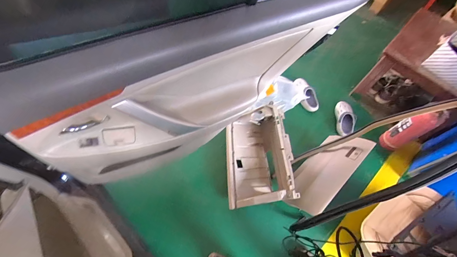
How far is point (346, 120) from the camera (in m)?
1.589
